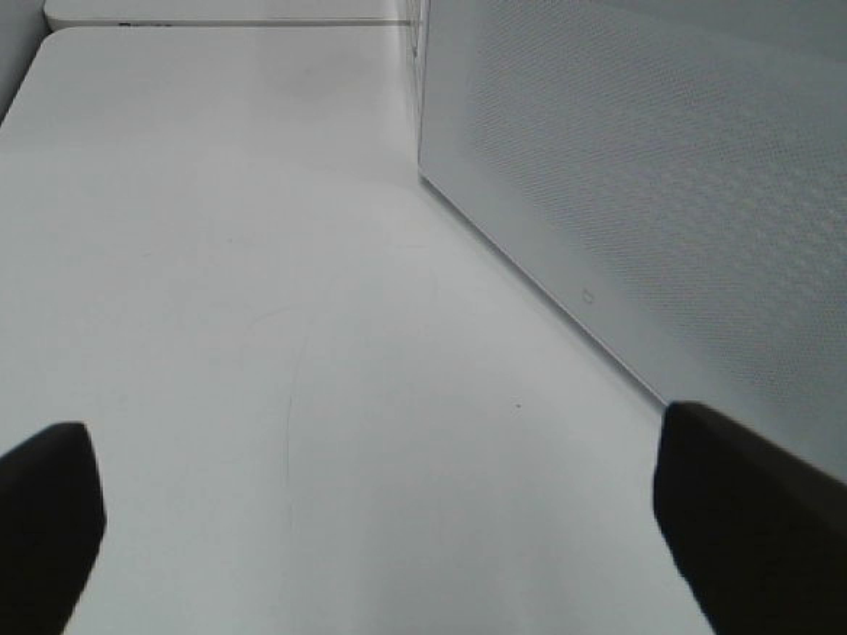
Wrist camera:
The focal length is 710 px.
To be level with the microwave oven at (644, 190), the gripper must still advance 0.244m.
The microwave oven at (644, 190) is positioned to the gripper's right.
